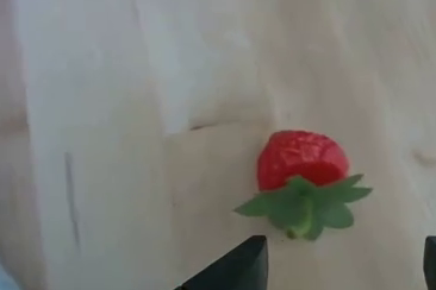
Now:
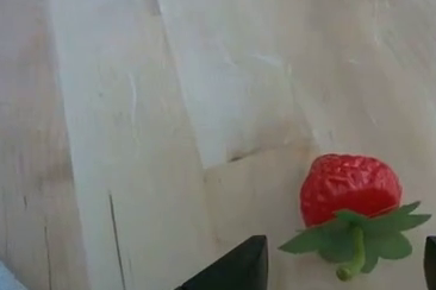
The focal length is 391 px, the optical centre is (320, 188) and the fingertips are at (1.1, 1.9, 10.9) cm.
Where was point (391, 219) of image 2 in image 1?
[337, 190]
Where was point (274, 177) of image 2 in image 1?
[233, 147]
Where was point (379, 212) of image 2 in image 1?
[326, 182]
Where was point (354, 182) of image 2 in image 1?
[306, 155]
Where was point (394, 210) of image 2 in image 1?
[340, 181]
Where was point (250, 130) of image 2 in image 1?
[212, 103]
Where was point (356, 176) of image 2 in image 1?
[309, 150]
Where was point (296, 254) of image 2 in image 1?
[248, 217]
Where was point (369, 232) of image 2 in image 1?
[318, 202]
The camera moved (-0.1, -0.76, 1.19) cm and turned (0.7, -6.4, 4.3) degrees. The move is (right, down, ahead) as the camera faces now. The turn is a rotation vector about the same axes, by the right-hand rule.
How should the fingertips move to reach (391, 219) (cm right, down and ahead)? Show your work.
Same point in image 1: (337, 190)
Lens distortion: small
Corrected for the turn = (337, 190) rotated by (-0.7, 6.4, -4.3) degrees = (381, 192)
Shift in y = 192 - 219 = -27 px
Pixels from centre = 192 - 188 = 4 px
Depth = (focal length × move down - pixels from centre × move ahead) / shift = (391 × (-0.76) - 4 × 1.19) / (-27) = (-297.16 - 4.76) / (-27) = -301.92 / (-27) = 11.2 cm
Right of the camera = (x - centre x) × depth / focal length = (391 - 320) × 11.2 / 391 = 2.0 cm
Down from the camera = (y - centre y) × depth / focal length = (219 - 188) × 11.2 / 391 = 0.9 cm
Offset = (right, down, depth) - fingertips = (2.0, 0.9, 11.2) - (1.1, 1.9, 10.9) = (0.9, -1.0, 0.3) cm
Between the fingers? maybe
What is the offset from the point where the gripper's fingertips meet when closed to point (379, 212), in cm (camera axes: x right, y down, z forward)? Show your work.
Same point in image 1: (326, 182)
Lens distortion: small
Corrected for the turn = (326, 182) rotated by (-0.7, 6.4, -4.3) degrees = (370, 185)
Shift in y = 185 - 212 = -27 px
Pixels from centre = 185 - 188 = -3 px
Depth = (focal length × move down - pixels from centre × move ahead) / shift = (391 × (-0.76) - (-3) × 1.19) / (-27) = (-297.16 - (-3.57)) / (-27) = -293.59 / (-27) = 10.9 cm
Right of the camera = (x - centre x) × depth / focal length = (379 - 320) × 10.9 / 391 = 1.6 cm
Down from the camera = (y - centre y) × depth / focal length = (212 - 188) × 10.9 / 391 = 0.7 cm
Offset = (right, down, depth) - fingertips = (1.6, 0.7, 10.9) - (1.1, 1.9, 10.9) = (0.5, -1.2, 0.0) cm
Between the fingers? maybe
